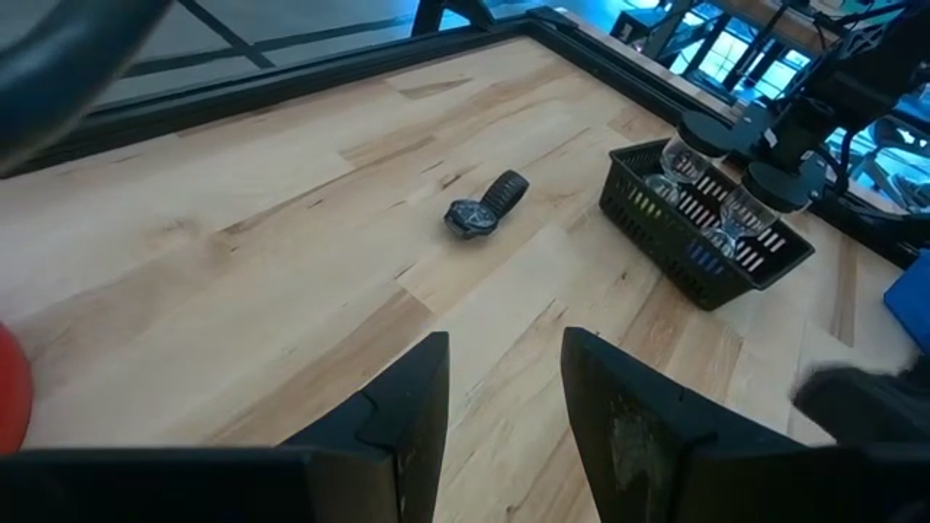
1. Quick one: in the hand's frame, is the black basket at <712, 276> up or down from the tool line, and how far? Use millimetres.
Down by 72 mm.
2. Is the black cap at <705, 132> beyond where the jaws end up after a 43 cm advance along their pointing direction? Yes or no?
No.
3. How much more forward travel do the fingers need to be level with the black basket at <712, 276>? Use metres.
Approx. 0.233 m.
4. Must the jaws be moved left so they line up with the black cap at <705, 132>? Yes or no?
No.
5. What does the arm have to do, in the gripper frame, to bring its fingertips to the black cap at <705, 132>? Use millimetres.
Right by 167 mm, up by 30 mm, forward by 268 mm.
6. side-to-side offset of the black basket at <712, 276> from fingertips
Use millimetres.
Right by 173 mm.
